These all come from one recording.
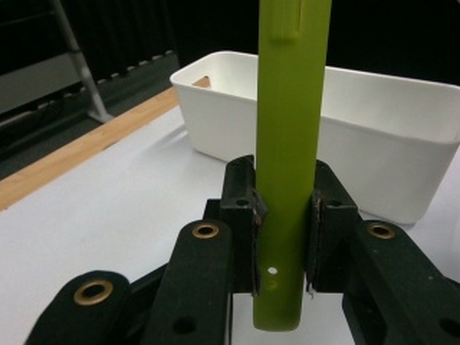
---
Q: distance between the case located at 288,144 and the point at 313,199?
Roughly 0.6 inches.
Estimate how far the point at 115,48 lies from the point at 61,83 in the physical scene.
Roughly 29.8 inches.
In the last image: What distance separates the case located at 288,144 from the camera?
Roughly 3.1 inches.
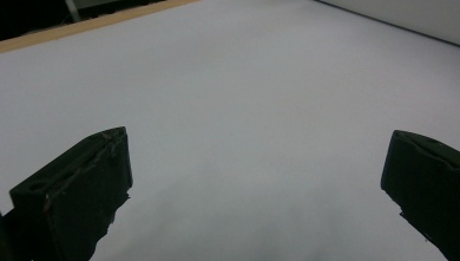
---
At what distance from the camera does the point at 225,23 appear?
Roughly 14.7 inches.
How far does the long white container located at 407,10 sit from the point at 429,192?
Roughly 14.3 inches.
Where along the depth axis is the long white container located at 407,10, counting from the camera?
Roughly 13.1 inches.
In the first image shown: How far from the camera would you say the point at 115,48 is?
Roughly 89.8 inches.
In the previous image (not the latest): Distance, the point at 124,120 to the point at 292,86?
Roughly 19.4 inches.
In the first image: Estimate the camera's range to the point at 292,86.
Roughly 2.9 inches.
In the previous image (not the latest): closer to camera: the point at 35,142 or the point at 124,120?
The point at 124,120.
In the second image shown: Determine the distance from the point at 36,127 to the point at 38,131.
Roughly 0.3 inches.
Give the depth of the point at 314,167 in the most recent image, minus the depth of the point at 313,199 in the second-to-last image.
4.4 inches.
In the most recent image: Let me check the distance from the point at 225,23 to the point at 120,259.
Roughly 12.8 inches.
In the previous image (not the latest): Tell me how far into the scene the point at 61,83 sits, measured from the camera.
Roughly 65.5 inches.
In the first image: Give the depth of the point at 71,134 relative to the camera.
Roughly 70.5 inches.
